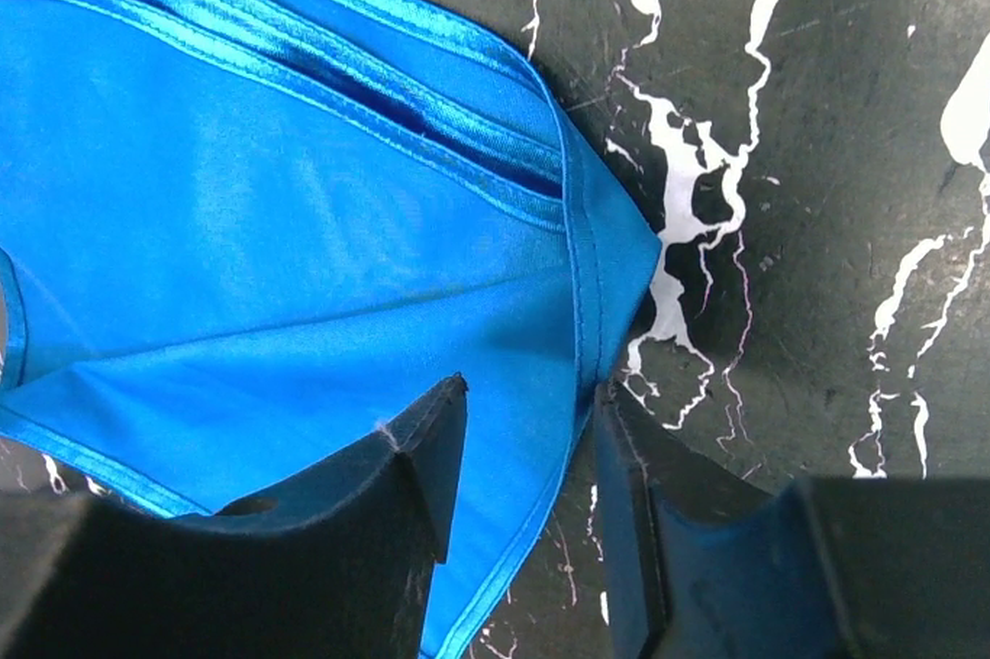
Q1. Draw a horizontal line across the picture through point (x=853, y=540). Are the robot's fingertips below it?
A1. no

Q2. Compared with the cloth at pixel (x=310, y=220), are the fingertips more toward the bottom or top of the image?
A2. bottom

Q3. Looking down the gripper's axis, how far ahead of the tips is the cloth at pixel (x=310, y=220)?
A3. approximately 2.6 inches

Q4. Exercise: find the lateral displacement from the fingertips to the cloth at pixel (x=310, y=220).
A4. 2.7 inches to the left

